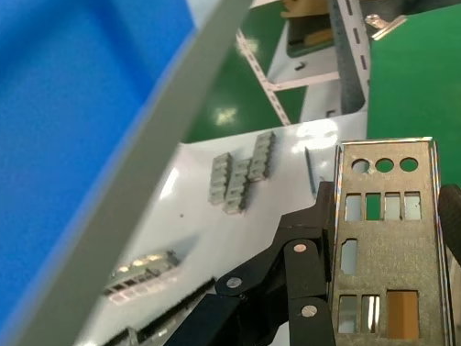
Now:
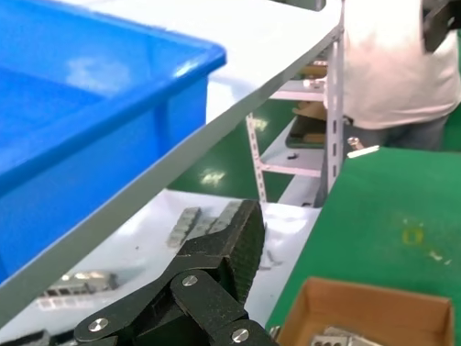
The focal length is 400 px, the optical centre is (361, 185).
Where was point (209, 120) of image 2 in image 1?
[199, 23]
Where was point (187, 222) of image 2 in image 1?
[222, 172]
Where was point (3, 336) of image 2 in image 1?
[93, 344]
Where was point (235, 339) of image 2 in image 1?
on the gripper
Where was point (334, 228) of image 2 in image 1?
[393, 129]
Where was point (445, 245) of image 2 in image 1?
out of view
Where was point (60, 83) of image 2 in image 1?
out of view
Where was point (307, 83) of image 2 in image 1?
out of view
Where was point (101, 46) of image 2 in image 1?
out of view
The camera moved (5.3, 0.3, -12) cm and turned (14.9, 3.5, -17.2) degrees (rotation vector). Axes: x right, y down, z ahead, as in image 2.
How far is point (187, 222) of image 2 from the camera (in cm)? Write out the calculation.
In image 1: (222, 172)
Lens distortion: small
With the camera's turn undone = (222, 172) rotated by (-14.9, -3.5, 17.2) degrees = (187, 230)
Parallax in y = 230 - 222 = 8 px, too small to triangulate
Estimated depth ≈ 83.2 cm
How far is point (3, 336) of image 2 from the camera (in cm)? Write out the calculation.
In image 1: (93, 344)
Lens distortion: small
With the camera's turn undone = (93, 344) rotated by (-14.9, -3.5, 17.2) degrees = (-41, 379)
Parallax in x = -41 - 3 = -44 px
Pixels from centre = -41 - 361 = -402 px
Depth = (focal length × move right - pixels from centre × move ahead) / parallax = (400 × 5.3 - (-402) × (-12)) / (-44) = (2120 - 4824) / (-44) = -2704 / (-44) = 61.5 cm
